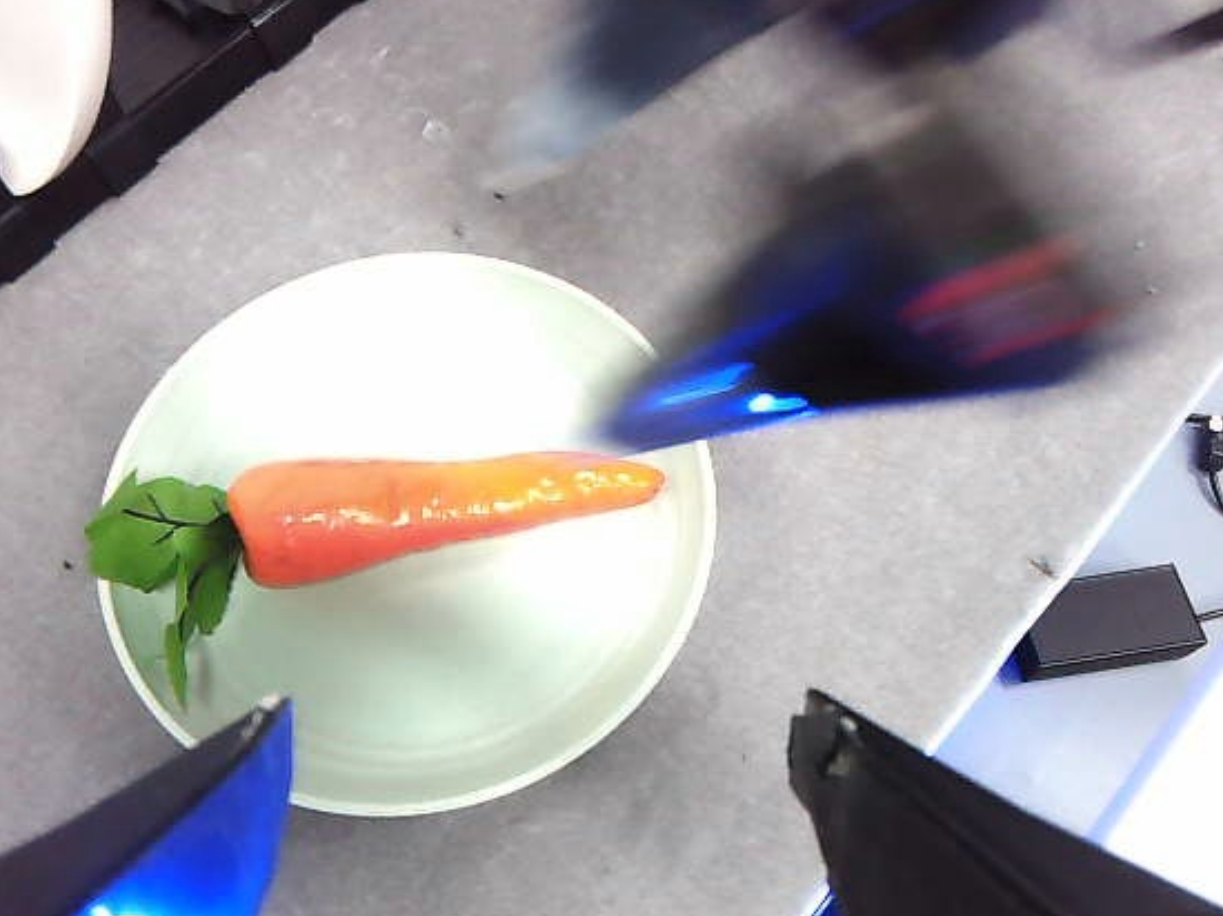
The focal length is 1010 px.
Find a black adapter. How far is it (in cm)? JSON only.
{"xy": [1124, 616], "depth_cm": 109.4}
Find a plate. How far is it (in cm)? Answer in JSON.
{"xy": [452, 672], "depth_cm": 32.8}
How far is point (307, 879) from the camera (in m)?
0.306
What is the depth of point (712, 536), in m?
0.319
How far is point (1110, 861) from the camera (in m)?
0.088
